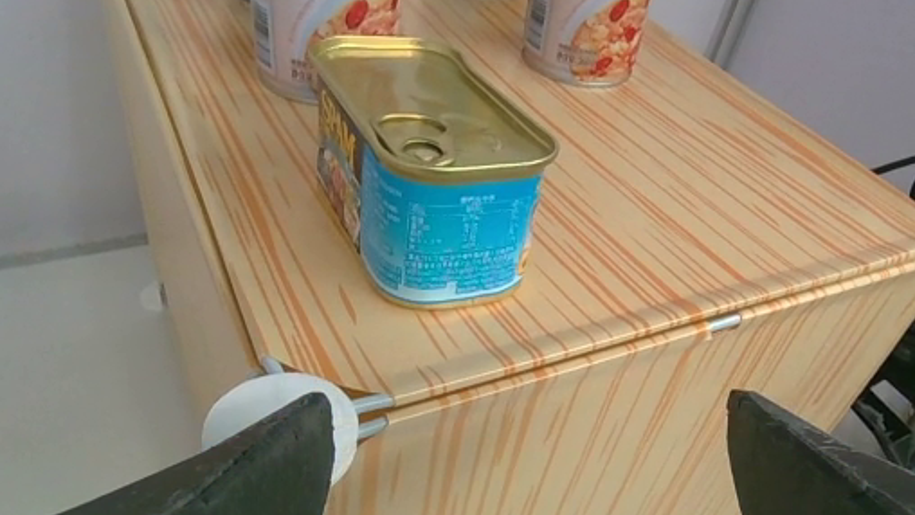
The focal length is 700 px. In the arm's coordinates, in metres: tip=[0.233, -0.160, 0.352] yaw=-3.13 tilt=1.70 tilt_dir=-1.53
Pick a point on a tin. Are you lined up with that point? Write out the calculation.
Tin: at (431, 164)
Spot straight below the gripper: (501, 491)
Error right in the image ≈ -0.030 m
Error up in the image ≈ 0.068 m
Image right, in the arm's axes = (cos(yaw), sin(yaw)) = (cos(-3.13), sin(-3.13)) = (-1.000, -0.012)
Image up, in the arm's axes = (-sin(yaw), cos(yaw)) = (0.012, -1.000)
Move = error right × image right + error up × image up = -0.030 × (-1.000, -0.012) + 0.068 × (0.012, -1.000) = (0.031, -0.068) m
Target = tip + move = (0.233, -0.160) + (0.031, -0.068) = (0.264, -0.228) m
Length of the move = √(0.031² + (-0.068)²) = 0.075 m
Lined up (within 0.02 m)? 0.075 ≥ 0.02, so no
